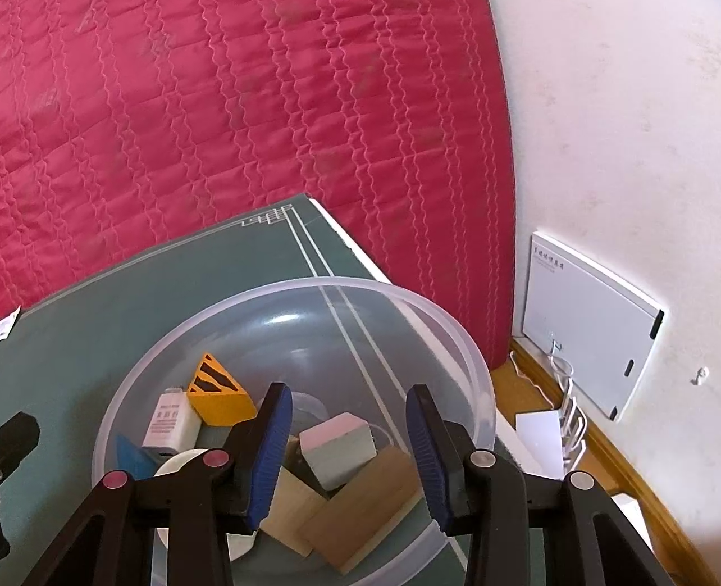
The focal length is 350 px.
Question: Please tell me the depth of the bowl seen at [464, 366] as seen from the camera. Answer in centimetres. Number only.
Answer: 16.6

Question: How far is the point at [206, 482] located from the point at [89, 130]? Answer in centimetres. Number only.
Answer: 65.6

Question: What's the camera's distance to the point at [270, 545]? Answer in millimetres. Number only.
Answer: 127

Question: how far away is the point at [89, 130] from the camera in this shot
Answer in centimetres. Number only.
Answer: 41.8

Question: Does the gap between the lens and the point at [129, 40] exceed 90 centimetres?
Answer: no

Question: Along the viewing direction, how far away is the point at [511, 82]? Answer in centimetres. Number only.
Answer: 63.4

